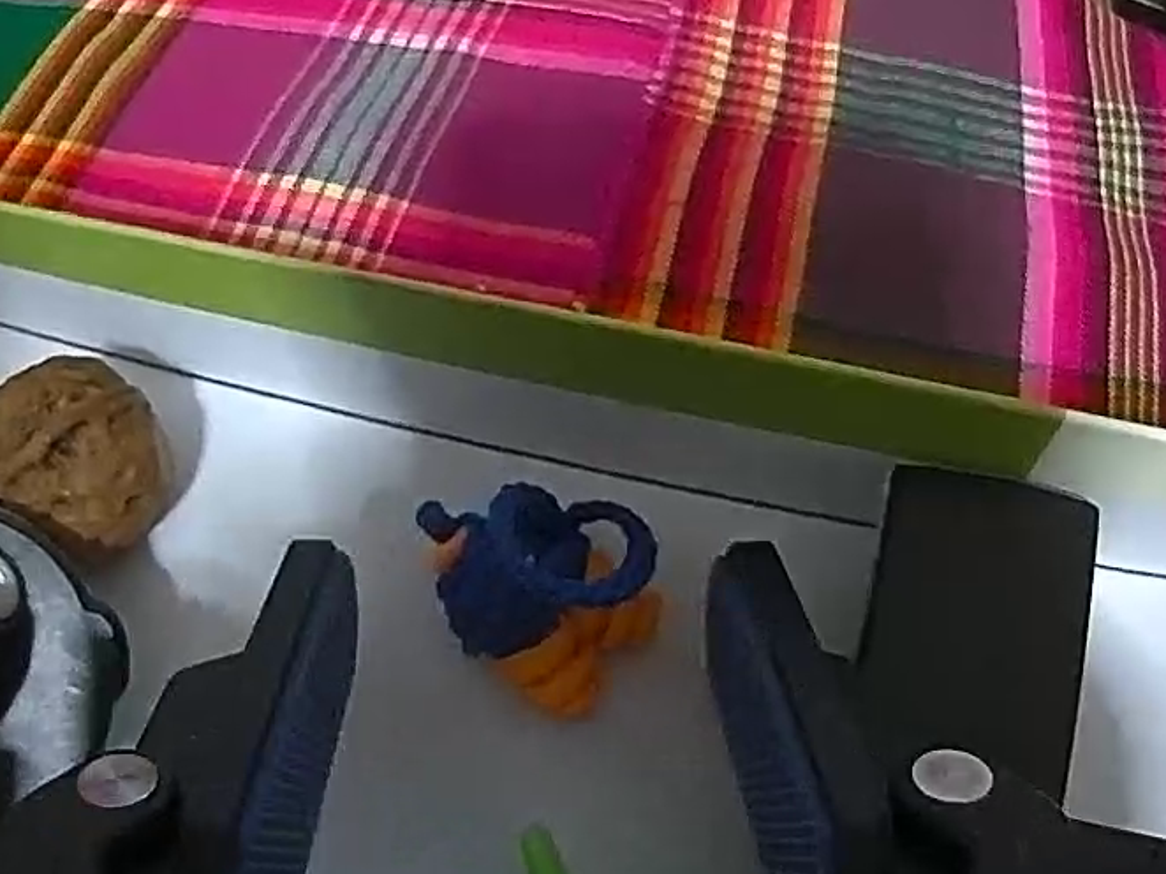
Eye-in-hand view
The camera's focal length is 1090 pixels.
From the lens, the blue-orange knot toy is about 0.122 meters away.
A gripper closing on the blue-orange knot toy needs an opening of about 0.025 meters.
